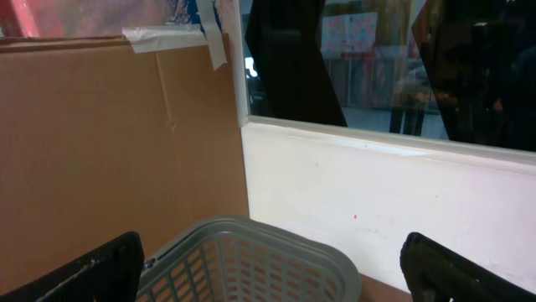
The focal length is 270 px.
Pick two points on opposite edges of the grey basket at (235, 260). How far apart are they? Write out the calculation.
Actual size ≈ 30.3 cm
Edge pixels: (150, 259), (347, 259)
Apparent size = 347 - 150 = 197 px
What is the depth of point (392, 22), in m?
0.537
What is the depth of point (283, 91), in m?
0.737
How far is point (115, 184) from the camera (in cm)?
52.1
